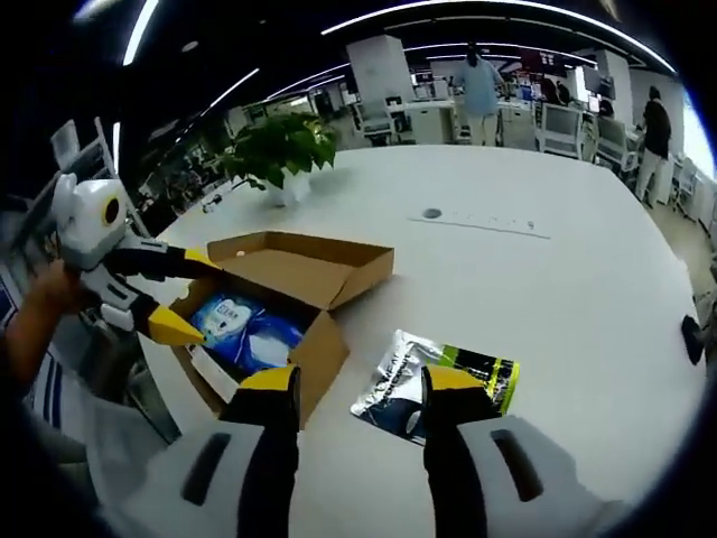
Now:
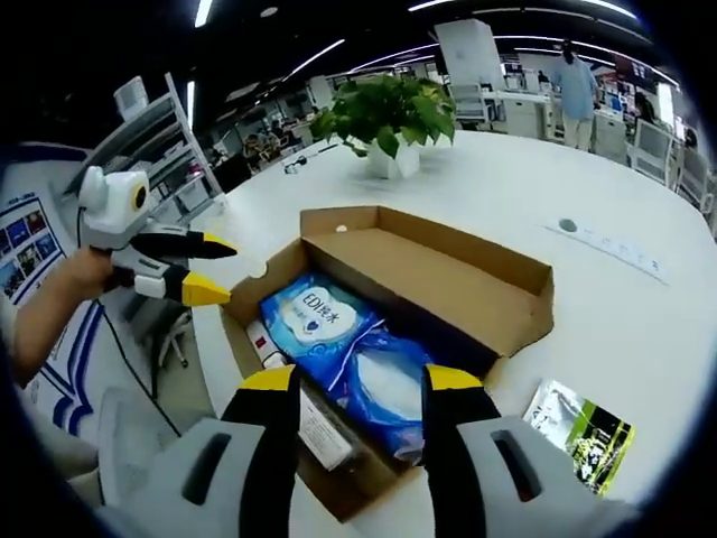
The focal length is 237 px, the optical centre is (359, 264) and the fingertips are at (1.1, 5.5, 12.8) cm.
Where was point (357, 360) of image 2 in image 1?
[249, 339]
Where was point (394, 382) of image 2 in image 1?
[271, 346]
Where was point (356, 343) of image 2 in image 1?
[247, 328]
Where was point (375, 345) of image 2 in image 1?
[260, 327]
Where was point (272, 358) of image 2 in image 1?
[200, 354]
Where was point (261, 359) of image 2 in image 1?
[192, 355]
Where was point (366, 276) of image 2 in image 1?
[254, 282]
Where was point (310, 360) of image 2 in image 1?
[222, 346]
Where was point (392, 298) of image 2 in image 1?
[264, 292]
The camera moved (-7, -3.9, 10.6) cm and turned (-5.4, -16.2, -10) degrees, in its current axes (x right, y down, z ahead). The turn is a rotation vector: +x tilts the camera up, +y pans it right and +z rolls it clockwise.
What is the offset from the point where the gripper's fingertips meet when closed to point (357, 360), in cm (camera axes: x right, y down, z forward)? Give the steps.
Match in image 1: (249, 339)
Lens distortion: significant, but it mostly cancels in the depth
Corrected for the turn = (249, 339) rotated by (5.4, 16.2, 10) degrees = (316, 297)
Parallax in y = 297 - 360 = -63 px
Pixels from centre = 297 - 264 = 33 px
Depth = (focal length * move down - pixels from centre * move ahead) / parallax = (237 * (-3.9) - 33 * 10.6) / (-63) = (-924.3 - 349.8) / (-63) = -1274.1 / (-63) = 20.2 cm
Right of the camera ≈ -0.1 cm
Down from the camera ≈ 8.6 cm
From the fingertips = (right, down, depth) - fingertips = (-0.1, 8.6, 20.2) - (1.1, 5.5, 12.8) = (-1.2, 3.1, 7.4) cm
Between the fingers? no
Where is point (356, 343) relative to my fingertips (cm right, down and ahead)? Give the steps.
Match in image 1: (247, 328)
Lens distortion: significant, but it mostly cancels in the depth
Corrected for the turn = (247, 328) rotated by (5.4, 16.2, 10) degrees = (316, 287)
Parallax in y = 287 - 343 = -56 px
Pixels from centre = 287 - 264 = 23 px
Depth = (focal length * move down - pixels from centre * move ahead) / parallax = (237 * (-3.9) - 23 * 10.6) / (-56) = (-924.3 - 243.8) / (-56) = -1168.1 / (-56) = 20.9 cm
Right of the camera ≈ -0.3 cm
Down from the camera ≈ 7.2 cm
From the fingertips = (right, down, depth) - fingertips = (-0.3, 7.2, 20.9) - (1.1, 5.5, 12.8) = (-1.4, 1.7, 8.1) cm
Between the fingers? no
